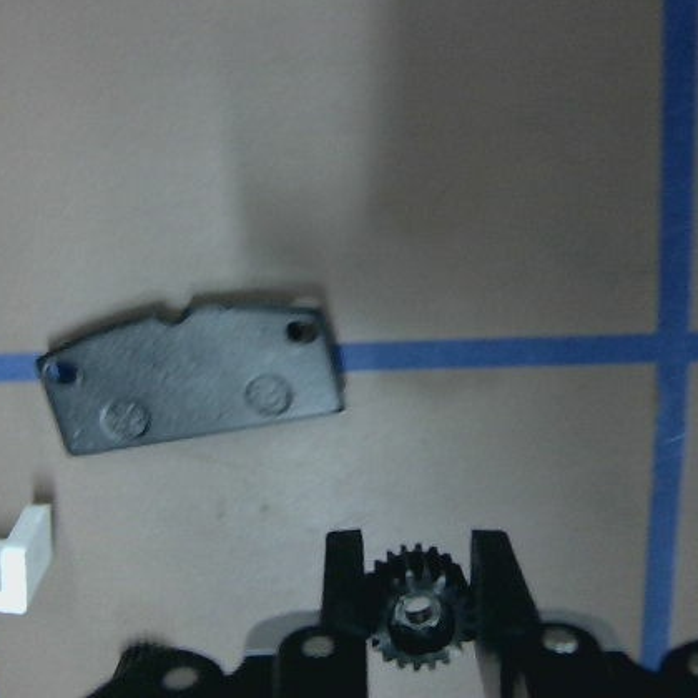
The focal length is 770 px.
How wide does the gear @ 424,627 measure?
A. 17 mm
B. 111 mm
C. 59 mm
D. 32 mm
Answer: A
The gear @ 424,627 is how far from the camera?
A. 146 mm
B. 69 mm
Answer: A
